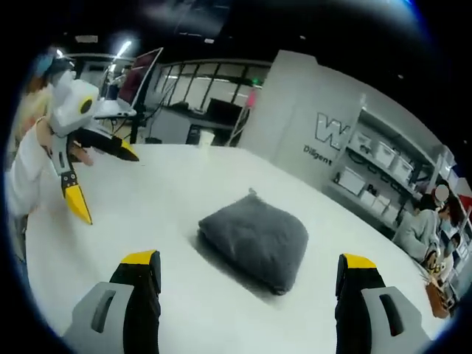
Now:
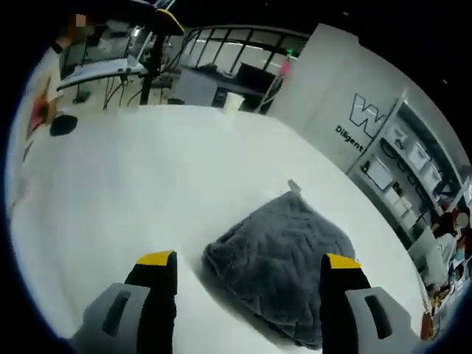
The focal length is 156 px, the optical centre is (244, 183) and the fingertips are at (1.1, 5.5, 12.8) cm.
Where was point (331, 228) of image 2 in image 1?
[281, 213]
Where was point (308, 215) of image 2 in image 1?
[263, 207]
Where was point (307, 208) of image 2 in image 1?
[262, 203]
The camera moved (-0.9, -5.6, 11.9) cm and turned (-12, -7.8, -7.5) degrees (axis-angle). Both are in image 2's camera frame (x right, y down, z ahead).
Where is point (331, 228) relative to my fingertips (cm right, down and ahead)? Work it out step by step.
In image 1: (281, 213)
Lens distortion: too large to triangulate
Depth by eye: about 19.4 cm
Right of the camera: about 12.5 cm
Down from the camera: about 6.6 cm
From the fingertips = (right, down, depth) - fingertips = (12.5, 6.6, 19.4) - (1.1, 5.5, 12.8) = (11.4, 1.1, 6.6) cm
Between the fingers? no
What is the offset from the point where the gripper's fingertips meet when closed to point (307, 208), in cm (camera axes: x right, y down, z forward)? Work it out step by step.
In image 1: (262, 203)
Lens distortion: small
With the camera's turn undone = (262, 203) rotated by (12, 7.8, 7.5) degrees = (283, 174)
Disparity in y = 174 - 208 = -34 px
Pixels from centre = 174 - 183 = -9 px
Depth = (focal length * move down - pixels from centre * move ahead) / disparity = (156 * (-5.6) - (-9) * 11.9) / (-34) = (-873.6 - (-107.1)) / (-34) = -766.5 / (-34) = 22.5 cm
Right of the camera: about 9.6 cm
Down from the camera: about 3.8 cm
From the fingertips = (right, down, depth) - fingertips = (9.6, 3.8, 22.5) - (1.1, 5.5, 12.8) = (8.5, -1.7, 9.7) cm
Between the fingers? no
